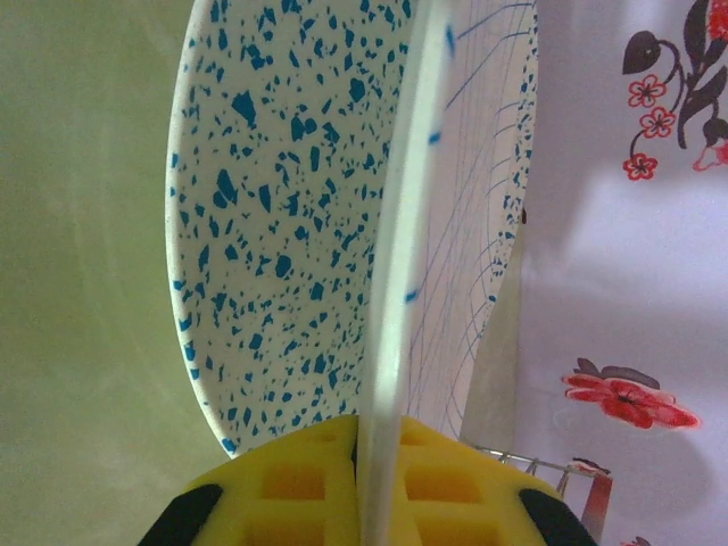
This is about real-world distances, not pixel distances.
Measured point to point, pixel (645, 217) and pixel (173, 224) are 337 mm apart.
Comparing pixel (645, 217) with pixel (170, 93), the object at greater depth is pixel (645, 217).
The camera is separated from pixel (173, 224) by 89 mm.
